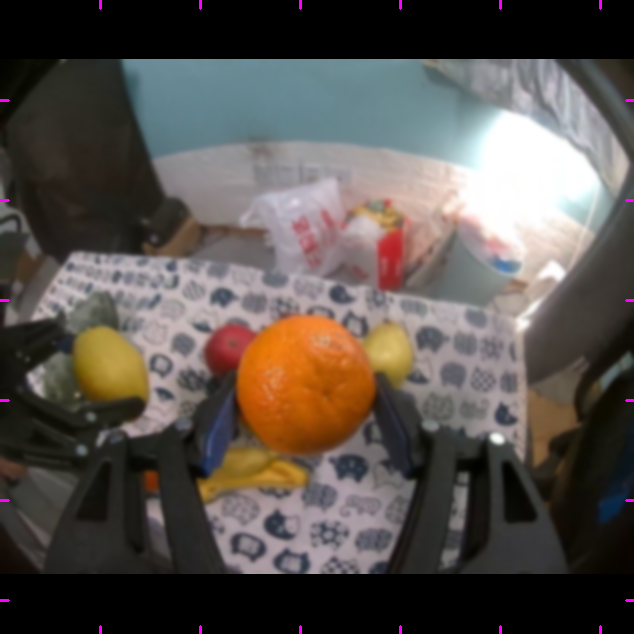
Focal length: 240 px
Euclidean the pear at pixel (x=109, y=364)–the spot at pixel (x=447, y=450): 191 mm
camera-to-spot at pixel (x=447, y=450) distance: 56 mm
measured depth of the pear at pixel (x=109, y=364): 125 mm
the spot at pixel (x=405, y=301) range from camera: 314 mm
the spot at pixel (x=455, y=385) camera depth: 267 mm
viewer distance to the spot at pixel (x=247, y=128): 601 mm
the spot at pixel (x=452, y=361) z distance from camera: 278 mm
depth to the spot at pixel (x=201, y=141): 657 mm
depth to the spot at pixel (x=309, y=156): 649 mm
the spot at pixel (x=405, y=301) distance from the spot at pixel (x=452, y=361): 106 mm
